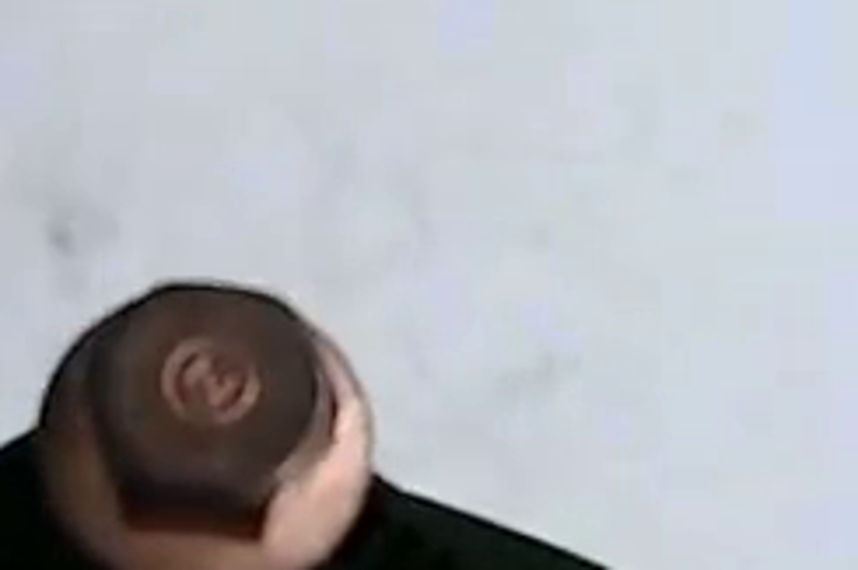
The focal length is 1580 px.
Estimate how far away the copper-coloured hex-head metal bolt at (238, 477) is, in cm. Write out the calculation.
Physical span ≈ 2.3 cm
Endpoints: (91, 331), (322, 561)
Apparent span = √((322 - 91)² + (561 - 331)²) = 326 px
Distance from the camera = focal length × physical span / apparent span = 1580 × 2.3 / 326 = 11.1 cm
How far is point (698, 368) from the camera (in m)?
0.312
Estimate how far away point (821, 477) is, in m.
0.314
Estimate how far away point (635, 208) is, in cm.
32.1
